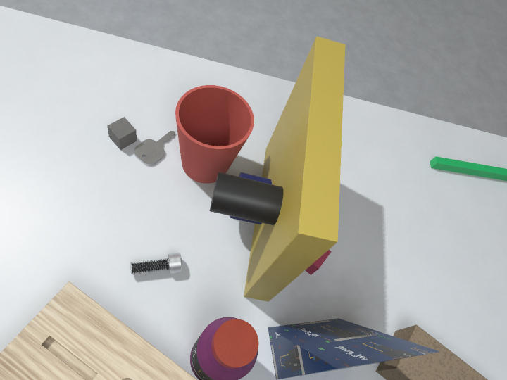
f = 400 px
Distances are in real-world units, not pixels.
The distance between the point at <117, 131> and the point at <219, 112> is 11 centimetres.
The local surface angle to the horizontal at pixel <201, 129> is 82°.
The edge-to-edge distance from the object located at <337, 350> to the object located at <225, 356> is 3 centimetres.
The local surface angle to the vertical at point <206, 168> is 7°.
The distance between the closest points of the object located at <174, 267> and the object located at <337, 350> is 10 centimetres.
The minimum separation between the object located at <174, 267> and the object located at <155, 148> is 10 centimetres.
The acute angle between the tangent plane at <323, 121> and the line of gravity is 90°.
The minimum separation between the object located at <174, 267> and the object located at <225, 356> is 6 centimetres.
